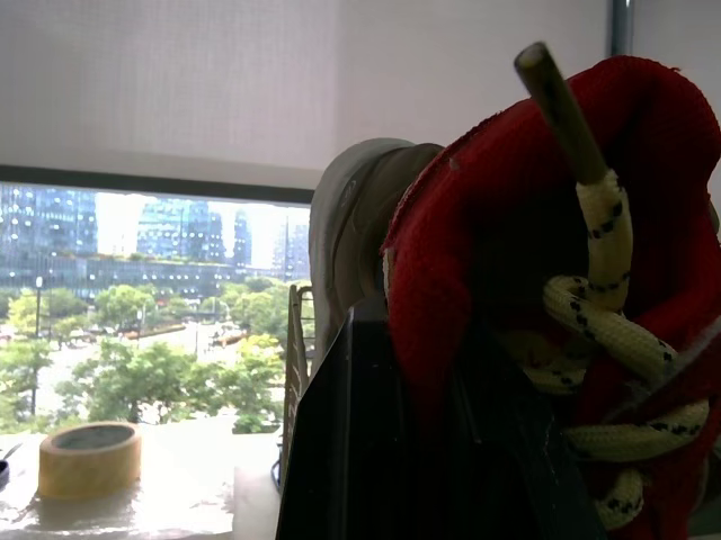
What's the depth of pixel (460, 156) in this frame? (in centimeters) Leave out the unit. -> 6.9
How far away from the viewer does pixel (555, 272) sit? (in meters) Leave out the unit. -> 0.079
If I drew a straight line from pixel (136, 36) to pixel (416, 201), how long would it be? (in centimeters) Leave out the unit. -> 77.0
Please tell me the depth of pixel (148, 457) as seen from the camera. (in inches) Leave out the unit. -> 23.1
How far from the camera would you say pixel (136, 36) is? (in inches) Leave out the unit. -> 26.3
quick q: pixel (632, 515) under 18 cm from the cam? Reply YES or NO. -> YES
